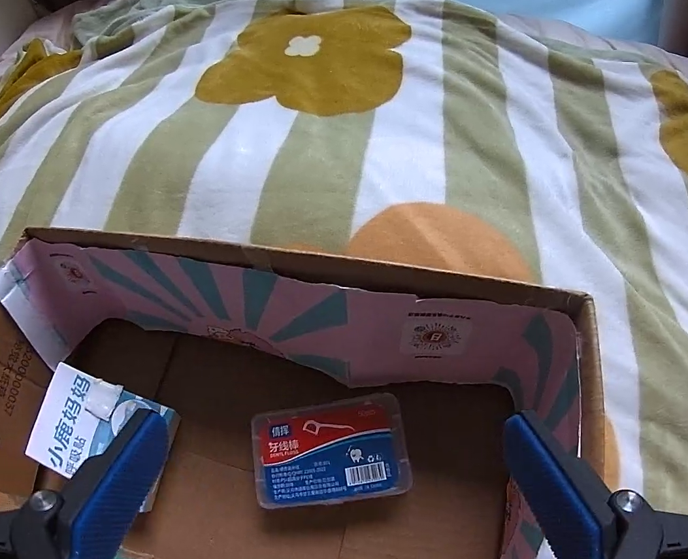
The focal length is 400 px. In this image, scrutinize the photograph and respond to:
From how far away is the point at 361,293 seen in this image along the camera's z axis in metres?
0.16

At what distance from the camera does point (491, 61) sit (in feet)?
1.36

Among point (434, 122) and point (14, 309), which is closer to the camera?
point (14, 309)

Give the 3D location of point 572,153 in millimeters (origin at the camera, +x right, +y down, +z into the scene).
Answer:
(229, -128, 343)

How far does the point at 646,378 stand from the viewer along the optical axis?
0.20 metres

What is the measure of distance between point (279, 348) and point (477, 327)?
0.11 m

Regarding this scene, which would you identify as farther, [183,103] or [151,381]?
[183,103]

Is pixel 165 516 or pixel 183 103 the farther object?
pixel 183 103

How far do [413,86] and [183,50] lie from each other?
34.3cm

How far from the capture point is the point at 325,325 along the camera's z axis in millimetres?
184

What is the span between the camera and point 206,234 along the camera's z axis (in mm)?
296

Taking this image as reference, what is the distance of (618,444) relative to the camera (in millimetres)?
186

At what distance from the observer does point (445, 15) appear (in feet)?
1.48

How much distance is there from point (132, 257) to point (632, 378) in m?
0.31

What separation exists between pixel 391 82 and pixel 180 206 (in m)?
0.25

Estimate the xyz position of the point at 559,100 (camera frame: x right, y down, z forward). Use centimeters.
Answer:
(25.2, -21.2, 38.7)

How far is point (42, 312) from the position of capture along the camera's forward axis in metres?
0.21

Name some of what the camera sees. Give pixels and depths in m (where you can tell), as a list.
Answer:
- striped floral blanket [398, 143]: 0.333 m
- clear dental floss case [329, 457]
